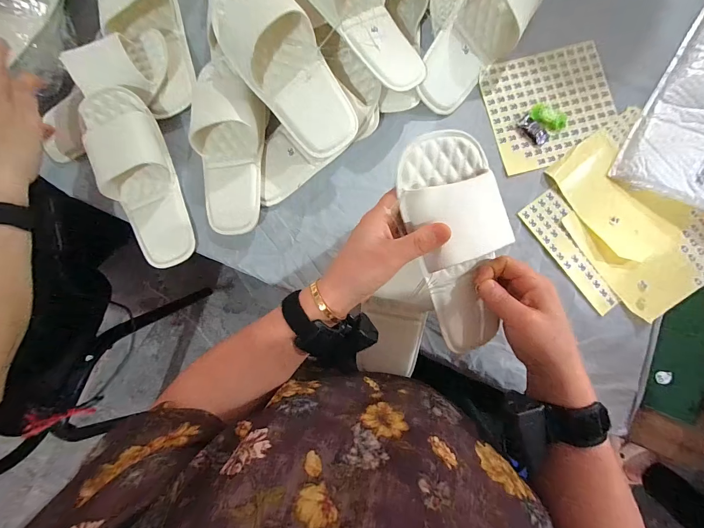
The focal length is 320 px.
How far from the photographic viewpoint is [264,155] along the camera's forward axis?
433 millimetres

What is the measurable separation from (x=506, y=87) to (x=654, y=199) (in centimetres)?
24.2

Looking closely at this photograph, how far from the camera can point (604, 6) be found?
46.2cm

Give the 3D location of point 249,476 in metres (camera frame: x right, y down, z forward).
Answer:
(-0.070, 0.146, 0.219)

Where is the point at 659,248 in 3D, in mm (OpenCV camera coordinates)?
(401, -20, 416)

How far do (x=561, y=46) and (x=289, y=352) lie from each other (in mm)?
550

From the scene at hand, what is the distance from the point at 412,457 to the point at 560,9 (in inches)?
24.32

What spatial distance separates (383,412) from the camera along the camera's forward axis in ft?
0.97

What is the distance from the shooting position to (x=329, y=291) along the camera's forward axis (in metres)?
0.30

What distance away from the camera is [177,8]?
46.3 cm

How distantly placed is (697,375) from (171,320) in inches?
50.86

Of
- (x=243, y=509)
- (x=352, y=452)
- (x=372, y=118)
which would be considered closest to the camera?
(x=243, y=509)

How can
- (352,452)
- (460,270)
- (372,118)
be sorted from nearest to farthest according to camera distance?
(352,452)
(460,270)
(372,118)

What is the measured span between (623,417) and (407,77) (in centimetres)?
50.7

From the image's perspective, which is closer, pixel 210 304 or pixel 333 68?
pixel 333 68

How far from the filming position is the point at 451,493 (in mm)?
233

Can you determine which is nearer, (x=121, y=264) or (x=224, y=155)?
(x=224, y=155)

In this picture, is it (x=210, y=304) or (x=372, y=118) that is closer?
(x=372, y=118)

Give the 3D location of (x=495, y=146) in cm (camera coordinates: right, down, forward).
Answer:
(19.6, -16.0, 43.6)

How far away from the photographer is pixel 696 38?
16.91 inches

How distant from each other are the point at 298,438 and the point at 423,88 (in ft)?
1.40

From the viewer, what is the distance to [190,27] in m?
0.47

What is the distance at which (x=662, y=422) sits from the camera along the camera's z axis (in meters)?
0.41
